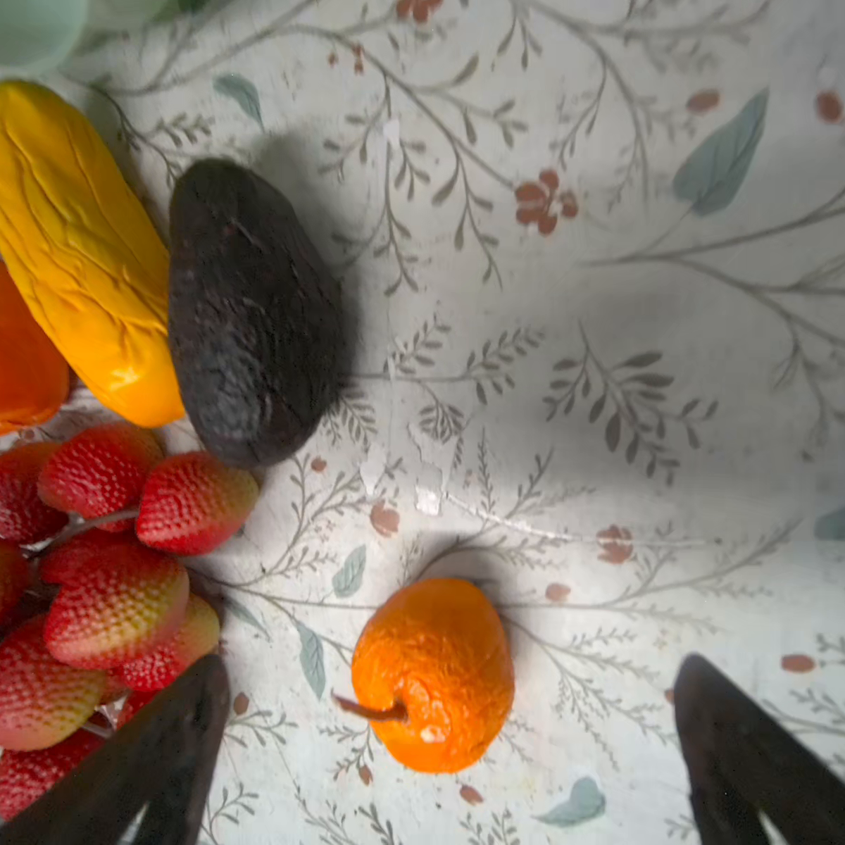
To drag the strawberry at (x=198, y=497) away from the centre of the photo, which way should it be pulled, left or right?
left
If you nudge a selection box from the small orange at (x=432, y=670) to the strawberry at (x=198, y=497) on this image using arrow keys, do you press right or left?
left
If the ridged yellow fruit at (x=57, y=203) is tapped gently on its right side as the camera sees it, so it shifts a bit, are the small orange at (x=432, y=670) and the ridged yellow fruit at (x=57, y=203) closer together or further apart afterwards?
further apart
To tow the ridged yellow fruit at (x=57, y=203) further from the centre of the photo, which side of it should the rope be tied to, left or right?
left
